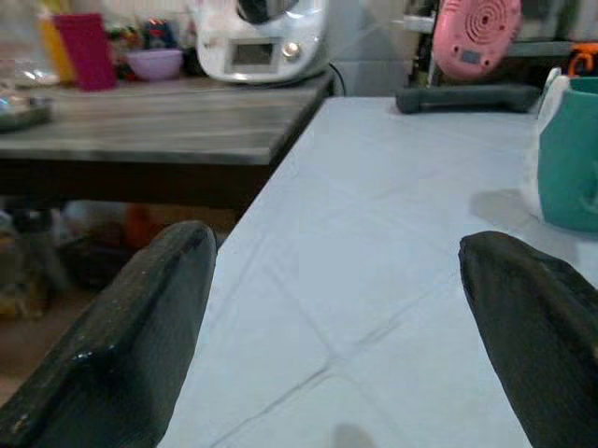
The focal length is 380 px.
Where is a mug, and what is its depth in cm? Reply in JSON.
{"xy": [571, 162], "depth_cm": 24.1}
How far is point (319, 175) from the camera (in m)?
0.378
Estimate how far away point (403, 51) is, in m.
0.989
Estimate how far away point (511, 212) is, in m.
0.289
